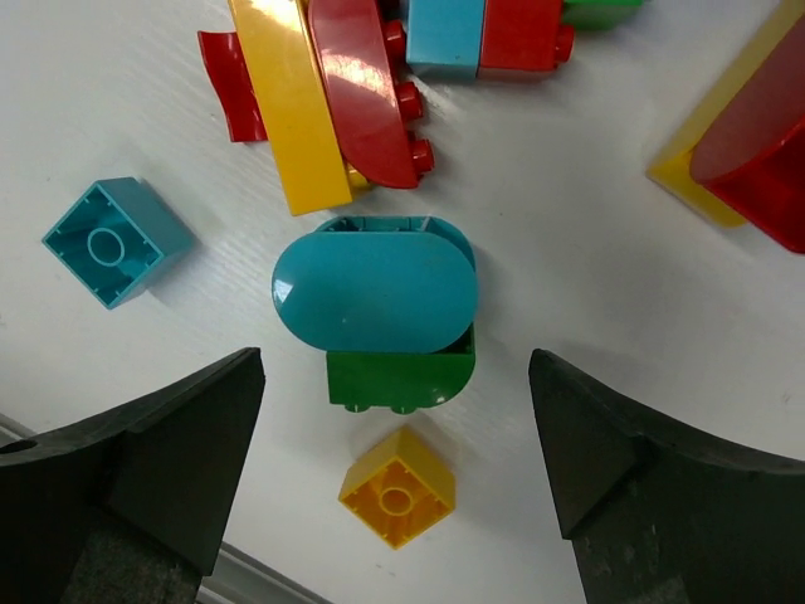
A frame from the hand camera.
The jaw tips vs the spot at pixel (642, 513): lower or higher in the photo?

Higher.

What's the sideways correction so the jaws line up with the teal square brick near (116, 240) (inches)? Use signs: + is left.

+3.8

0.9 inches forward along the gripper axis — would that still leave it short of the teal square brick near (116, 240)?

Yes.

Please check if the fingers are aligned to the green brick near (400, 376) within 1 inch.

Yes.

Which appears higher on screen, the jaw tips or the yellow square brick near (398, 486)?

The jaw tips.

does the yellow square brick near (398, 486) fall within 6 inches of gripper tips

Yes.

